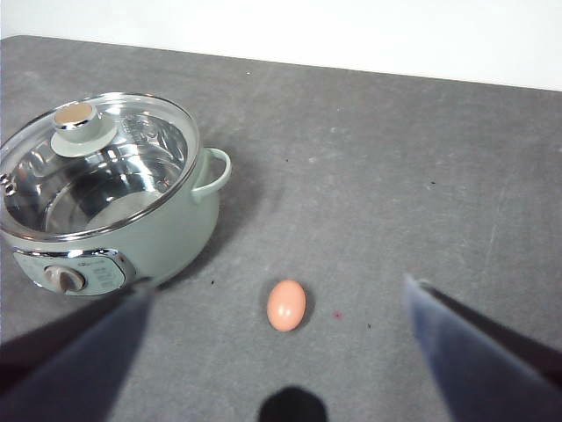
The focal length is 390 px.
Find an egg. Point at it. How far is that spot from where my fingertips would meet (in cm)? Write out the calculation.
Where the fingertips would meet: at (287, 286), depth ≈ 13.4 cm
Egg: at (287, 298), depth ≈ 43.3 cm
Forward = object depth − fingertip depth = 43.3 − 13.4 = 29.9 cm
Right of the fingertips ≈ 0.0 cm
Down from the fingertips ≈ 7.1 cm
Straight-line distance = √(forward² + right² + down²) = √(29.9² + 0.0² + 7.1²) = 30.7 cm
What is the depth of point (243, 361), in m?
0.43
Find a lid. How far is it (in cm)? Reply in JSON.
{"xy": [98, 162], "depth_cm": 53.6}
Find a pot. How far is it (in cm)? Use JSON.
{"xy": [110, 186], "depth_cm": 55.7}
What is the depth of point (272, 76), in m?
0.79
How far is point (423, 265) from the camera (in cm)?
49.3
